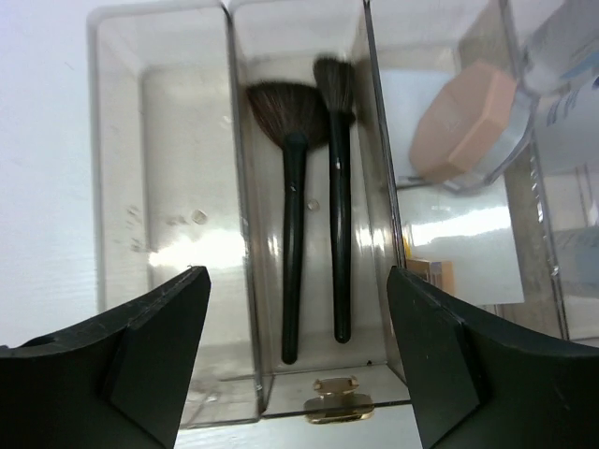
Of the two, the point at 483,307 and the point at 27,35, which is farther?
the point at 27,35

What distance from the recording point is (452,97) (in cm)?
20.0

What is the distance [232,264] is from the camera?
24.6 cm

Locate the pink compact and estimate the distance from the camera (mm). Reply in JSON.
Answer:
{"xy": [463, 126], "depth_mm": 180}

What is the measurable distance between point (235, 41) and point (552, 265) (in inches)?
8.44

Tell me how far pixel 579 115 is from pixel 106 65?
0.302 meters

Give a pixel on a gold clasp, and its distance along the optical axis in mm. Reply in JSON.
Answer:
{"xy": [332, 405], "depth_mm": 192}

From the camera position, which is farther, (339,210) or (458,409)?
(339,210)

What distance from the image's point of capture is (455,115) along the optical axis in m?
0.191

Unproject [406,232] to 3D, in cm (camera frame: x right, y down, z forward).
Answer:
(6.8, 0.6, 22.6)

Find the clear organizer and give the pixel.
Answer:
[113, 187]

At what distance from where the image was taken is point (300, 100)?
24.7 centimetres

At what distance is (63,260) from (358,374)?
209 millimetres

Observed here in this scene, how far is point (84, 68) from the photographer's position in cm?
26.3

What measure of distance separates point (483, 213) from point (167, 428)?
19.5cm

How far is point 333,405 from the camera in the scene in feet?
0.631

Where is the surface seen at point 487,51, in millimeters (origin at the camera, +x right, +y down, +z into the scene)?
(118, -106, 226)

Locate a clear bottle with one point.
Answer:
(562, 84)

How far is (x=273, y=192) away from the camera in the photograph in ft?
0.826

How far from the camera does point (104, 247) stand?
24.8cm

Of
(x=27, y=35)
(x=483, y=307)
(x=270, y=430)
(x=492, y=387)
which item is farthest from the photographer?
(x=27, y=35)
